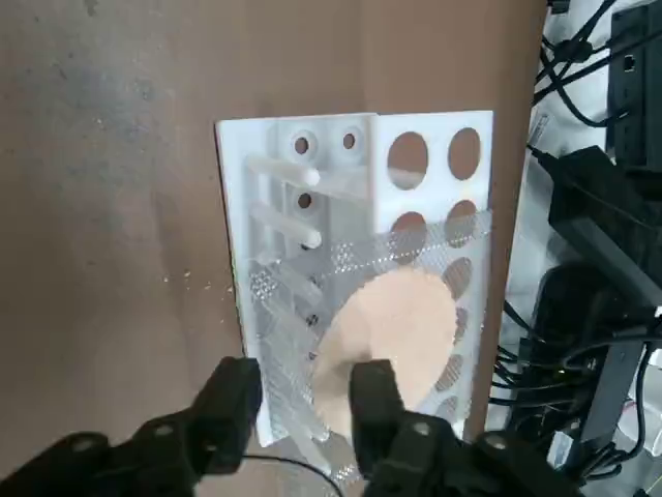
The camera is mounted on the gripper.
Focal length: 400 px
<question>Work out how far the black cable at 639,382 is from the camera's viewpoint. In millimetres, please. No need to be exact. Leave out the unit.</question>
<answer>488</answer>
